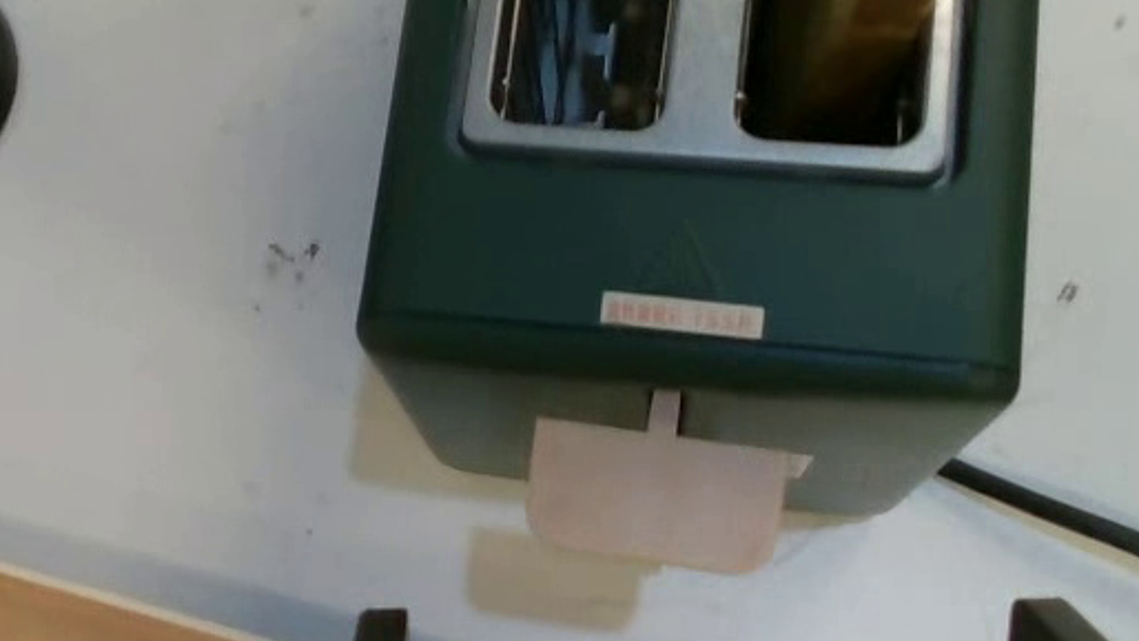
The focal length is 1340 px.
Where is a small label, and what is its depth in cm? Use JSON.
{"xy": [639, 311], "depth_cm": 25.6}
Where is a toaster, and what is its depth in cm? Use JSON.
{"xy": [599, 245], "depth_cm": 26.0}
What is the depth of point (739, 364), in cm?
25.4
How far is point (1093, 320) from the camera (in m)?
0.403
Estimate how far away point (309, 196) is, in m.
0.447
